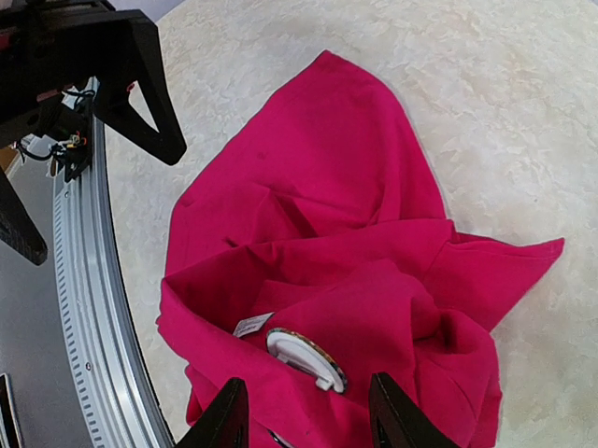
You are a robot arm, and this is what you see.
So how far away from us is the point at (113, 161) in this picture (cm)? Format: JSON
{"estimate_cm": 39.5}
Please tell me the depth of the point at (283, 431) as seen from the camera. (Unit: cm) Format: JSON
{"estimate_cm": 11.9}
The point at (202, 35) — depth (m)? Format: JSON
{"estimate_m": 0.418}
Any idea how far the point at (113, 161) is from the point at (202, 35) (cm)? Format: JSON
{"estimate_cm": 23.3}
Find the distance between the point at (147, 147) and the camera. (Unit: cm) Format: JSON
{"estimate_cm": 15.4}
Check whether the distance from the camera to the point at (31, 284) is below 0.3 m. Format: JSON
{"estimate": false}
